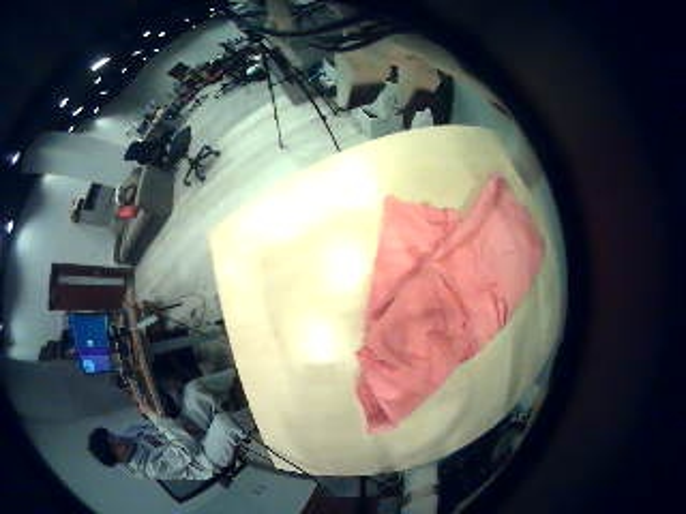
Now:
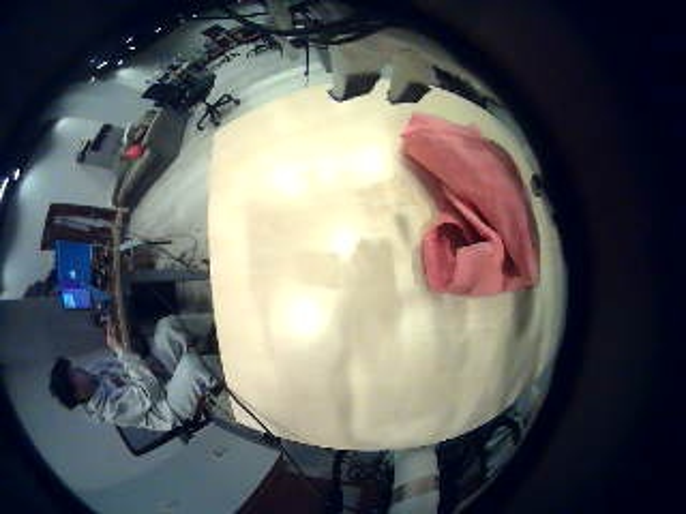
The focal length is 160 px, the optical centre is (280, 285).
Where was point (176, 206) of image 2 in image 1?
[179, 263]
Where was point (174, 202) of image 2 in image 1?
[176, 259]
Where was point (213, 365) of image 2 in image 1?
[243, 419]
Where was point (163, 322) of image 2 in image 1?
[190, 386]
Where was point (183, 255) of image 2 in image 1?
[194, 314]
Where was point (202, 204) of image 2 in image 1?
[205, 260]
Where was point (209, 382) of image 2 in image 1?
[241, 434]
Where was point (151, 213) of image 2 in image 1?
[154, 271]
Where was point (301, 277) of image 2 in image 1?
[309, 379]
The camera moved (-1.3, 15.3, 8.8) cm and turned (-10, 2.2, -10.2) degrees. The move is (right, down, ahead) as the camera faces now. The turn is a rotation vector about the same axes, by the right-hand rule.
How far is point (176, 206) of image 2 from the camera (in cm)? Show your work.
In image 1: (179, 263)
Lens distortion: too large to triangulate
Estimated depth ≈ 162.2 cm
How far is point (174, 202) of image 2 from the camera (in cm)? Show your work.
In image 1: (176, 259)
Lens distortion: too large to triangulate
Estimated depth ≈ 165.1 cm
